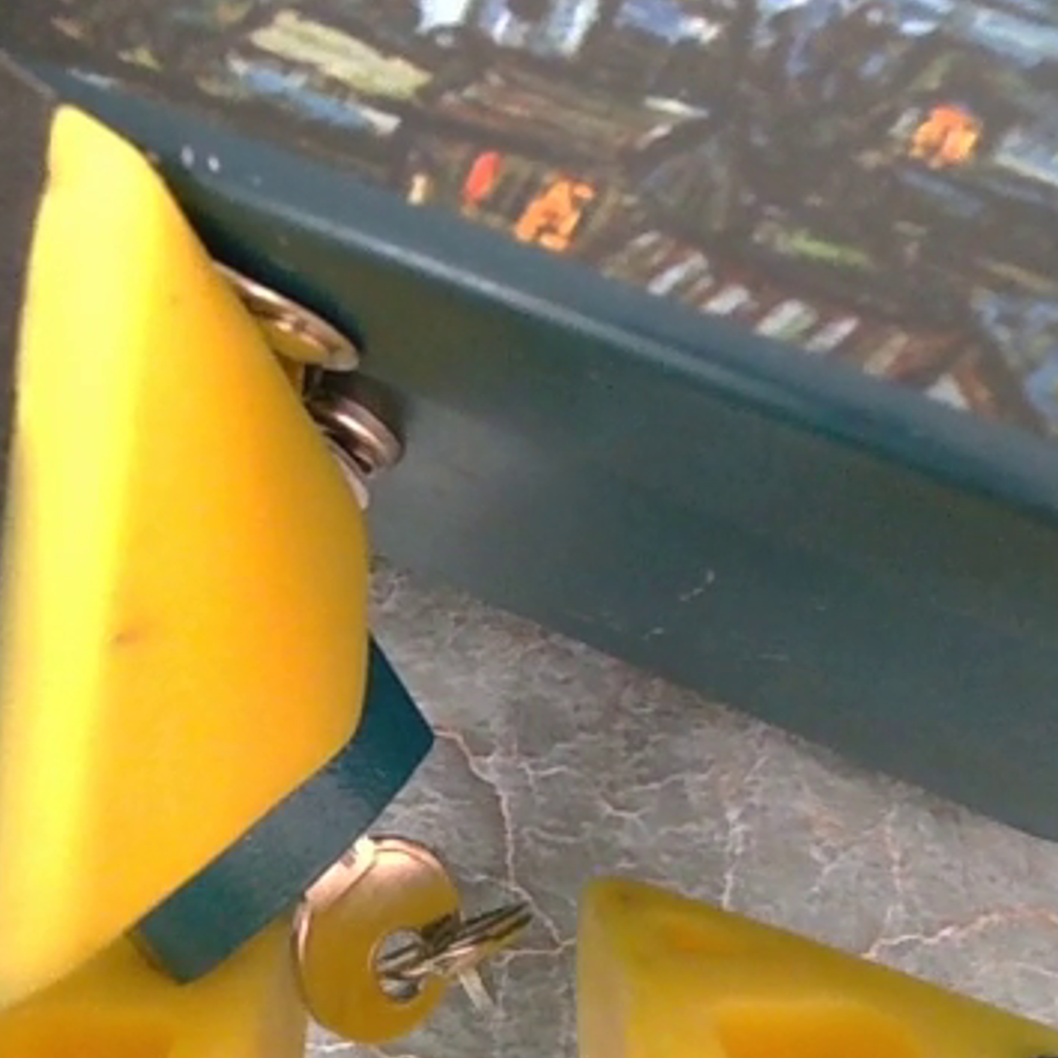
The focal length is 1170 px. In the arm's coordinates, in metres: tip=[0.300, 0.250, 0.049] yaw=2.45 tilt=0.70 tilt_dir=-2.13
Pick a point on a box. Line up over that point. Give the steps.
Box: pixel (913, 147)
Where the gripper would land: (482, 898)
Offset right in the picture ≈ 0.027 m
Offset up in the picture ≈ 0.039 m
Picture right, in the arm's axes = (cos(yaw), sin(yaw)) = (cos(2.45), sin(2.45)) = (-0.770, 0.638)
Picture up, in the arm's axes = (-sin(yaw), cos(yaw)) = (-0.638, -0.770)
Move = offset right × picture right + offset up × picture up = 0.027 × (-0.770, 0.638) + 0.039 × (-0.638, -0.770) = (-0.046, -0.013) m
New position = tip + move = (0.300, 0.250) + (-0.046, -0.013) = (0.254, 0.237) m
Length of the move = √((-0.046)² + (-0.013)²) = 0.048 m
Lined up already (within 0.02 m)? 0.048 ≥ 0.02, so no
